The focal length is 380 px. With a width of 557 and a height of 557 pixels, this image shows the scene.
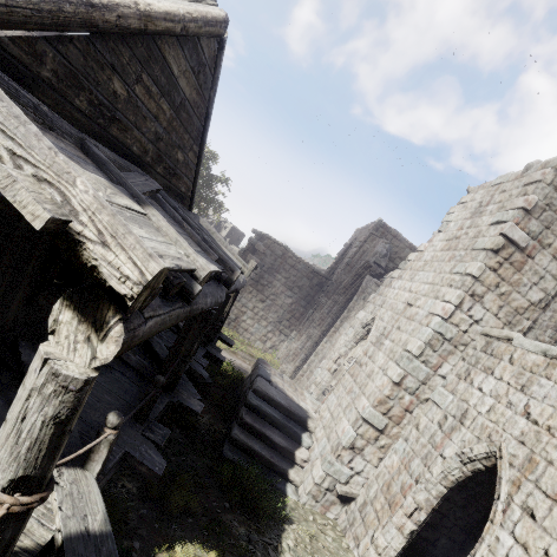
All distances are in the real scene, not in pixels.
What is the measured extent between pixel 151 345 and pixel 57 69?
564cm

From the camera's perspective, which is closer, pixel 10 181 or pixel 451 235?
pixel 10 181

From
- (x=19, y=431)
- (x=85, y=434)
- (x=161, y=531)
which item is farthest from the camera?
(x=161, y=531)

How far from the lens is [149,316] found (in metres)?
3.34

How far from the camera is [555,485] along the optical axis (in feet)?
18.2

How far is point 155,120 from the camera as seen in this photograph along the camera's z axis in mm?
6686

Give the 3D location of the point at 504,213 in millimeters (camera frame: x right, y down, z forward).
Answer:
(5968, -1707, 9983)

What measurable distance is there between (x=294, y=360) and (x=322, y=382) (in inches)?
248

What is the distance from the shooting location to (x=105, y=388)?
19.7 ft

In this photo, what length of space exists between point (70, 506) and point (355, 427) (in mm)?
7388

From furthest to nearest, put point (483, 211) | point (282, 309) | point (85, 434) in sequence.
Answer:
point (282, 309)
point (483, 211)
point (85, 434)

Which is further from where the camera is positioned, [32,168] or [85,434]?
[85,434]

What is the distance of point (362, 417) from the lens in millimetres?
9514

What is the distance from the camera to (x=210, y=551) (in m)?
5.72

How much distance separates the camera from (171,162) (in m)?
8.20

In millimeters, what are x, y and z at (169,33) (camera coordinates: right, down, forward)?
(-1535, -3432, 5500)

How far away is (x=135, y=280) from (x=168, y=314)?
1.41 metres

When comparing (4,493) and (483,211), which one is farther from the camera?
(483,211)

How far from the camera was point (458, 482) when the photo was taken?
7.44m

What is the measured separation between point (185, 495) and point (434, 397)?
20.7 ft

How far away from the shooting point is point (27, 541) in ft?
10.5

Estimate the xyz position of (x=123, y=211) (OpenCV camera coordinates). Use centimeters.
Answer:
(-160, -68, 396)

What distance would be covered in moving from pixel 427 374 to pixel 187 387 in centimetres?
601
